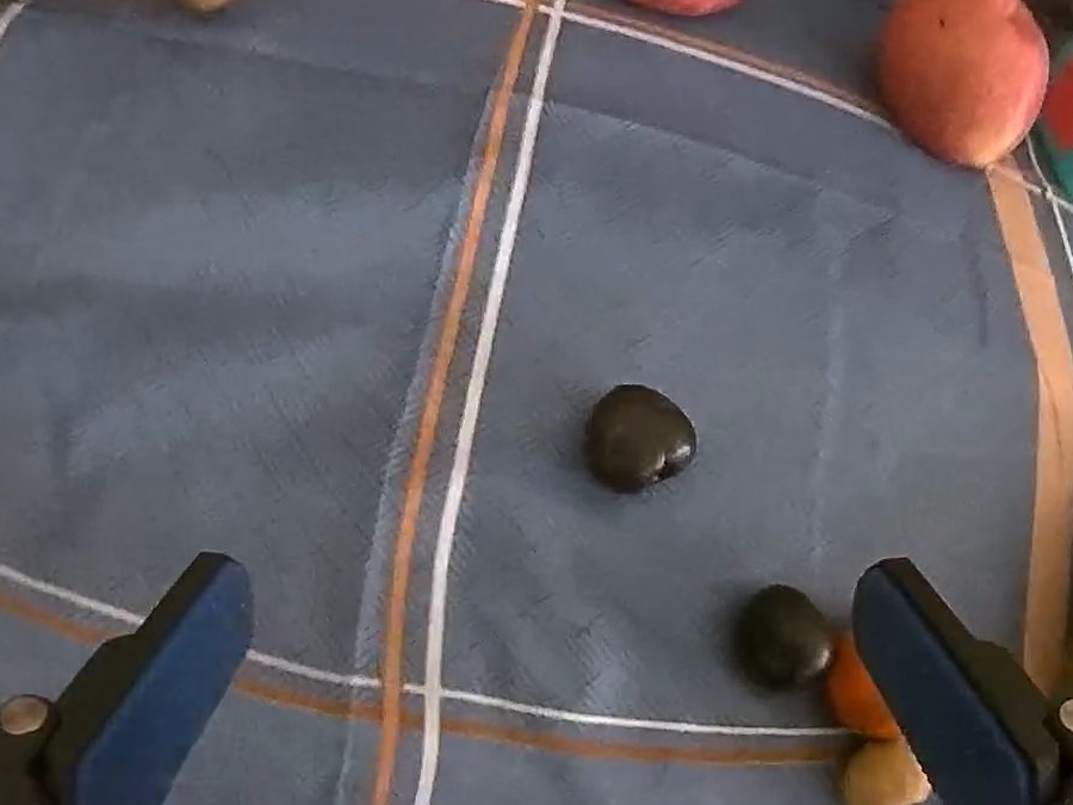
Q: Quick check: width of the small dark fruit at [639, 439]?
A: About 1.0 inches
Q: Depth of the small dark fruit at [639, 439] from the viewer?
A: About 6.7 inches
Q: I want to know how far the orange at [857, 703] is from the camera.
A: About 6.0 inches
